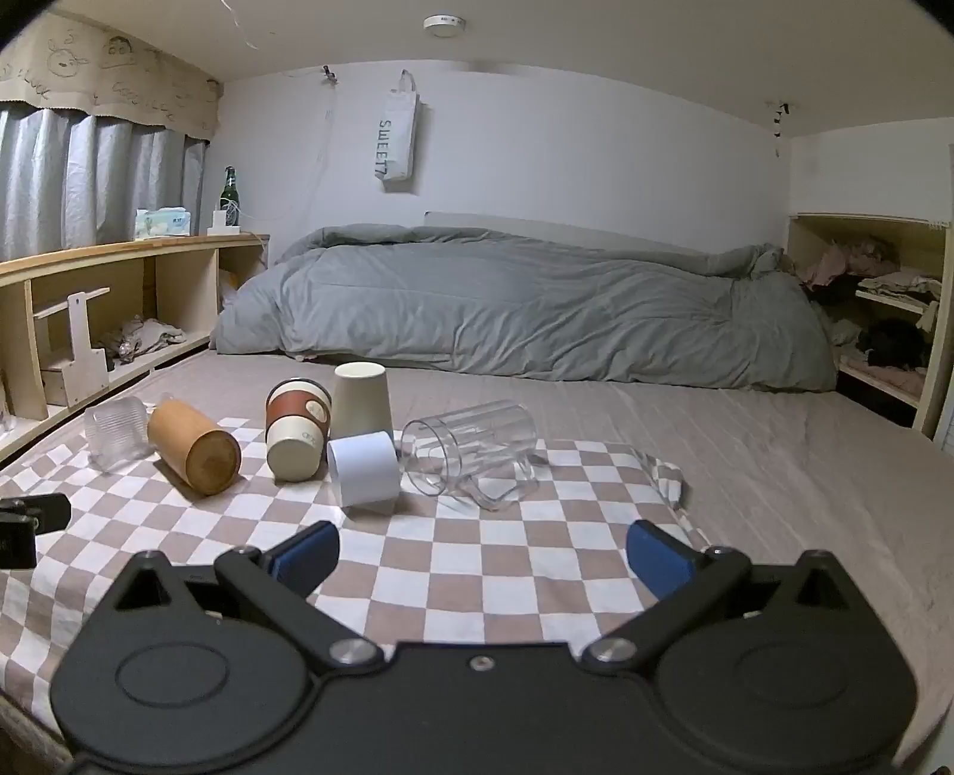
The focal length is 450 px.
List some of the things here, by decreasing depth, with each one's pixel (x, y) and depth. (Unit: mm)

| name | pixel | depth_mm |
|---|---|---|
| green glass bottle | [229, 202] | 1204 |
| white hanging bag | [396, 129] | 1152 |
| gray quilt | [472, 301] | 1109 |
| tissue pack | [173, 221] | 913 |
| white cylinder | [361, 397] | 441 |
| beige cup with brown sleeve | [298, 411] | 436 |
| clear plastic pitcher | [482, 452] | 430 |
| clear plastic cup | [115, 430] | 380 |
| white cylinder | [364, 469] | 374 |
| brown cylindrical container | [203, 453] | 361 |
| checkered cloth | [550, 564] | 340 |

